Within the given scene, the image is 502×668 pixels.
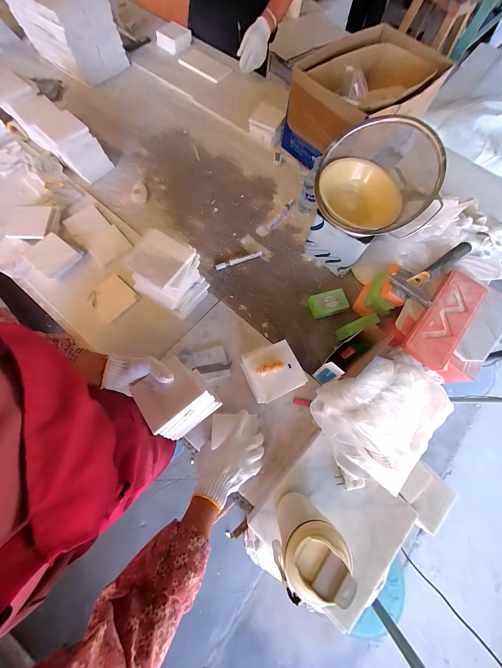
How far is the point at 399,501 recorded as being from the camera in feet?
1.52

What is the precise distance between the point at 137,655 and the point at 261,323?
1.833ft

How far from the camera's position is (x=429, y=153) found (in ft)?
2.54

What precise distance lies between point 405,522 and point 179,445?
78.0 cm

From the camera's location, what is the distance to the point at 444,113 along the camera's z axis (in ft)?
4.26

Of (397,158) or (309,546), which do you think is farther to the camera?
(397,158)

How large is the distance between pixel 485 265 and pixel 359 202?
337 mm

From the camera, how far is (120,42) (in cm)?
92.1

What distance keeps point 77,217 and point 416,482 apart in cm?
112.3

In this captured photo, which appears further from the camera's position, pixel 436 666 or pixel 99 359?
pixel 436 666

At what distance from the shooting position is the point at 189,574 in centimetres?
31.8

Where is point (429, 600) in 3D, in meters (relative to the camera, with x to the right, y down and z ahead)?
(0.975, 1.454, 1.257)

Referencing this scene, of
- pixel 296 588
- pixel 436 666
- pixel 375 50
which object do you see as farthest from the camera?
pixel 436 666

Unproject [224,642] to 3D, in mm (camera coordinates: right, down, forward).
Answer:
(-127, 1472, 1099)

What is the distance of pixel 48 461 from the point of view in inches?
8.22

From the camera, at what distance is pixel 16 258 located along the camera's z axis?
62.7 cm

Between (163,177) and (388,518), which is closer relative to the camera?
(388,518)

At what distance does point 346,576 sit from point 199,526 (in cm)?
21.5

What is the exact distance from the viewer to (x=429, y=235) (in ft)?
1.66

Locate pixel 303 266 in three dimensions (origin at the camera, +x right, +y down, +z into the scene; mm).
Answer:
(158, -204, 698)

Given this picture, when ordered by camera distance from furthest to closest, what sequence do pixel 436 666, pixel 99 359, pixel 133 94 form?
1. pixel 436 666
2. pixel 133 94
3. pixel 99 359

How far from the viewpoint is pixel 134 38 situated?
1.02 meters

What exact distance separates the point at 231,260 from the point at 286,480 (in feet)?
1.87
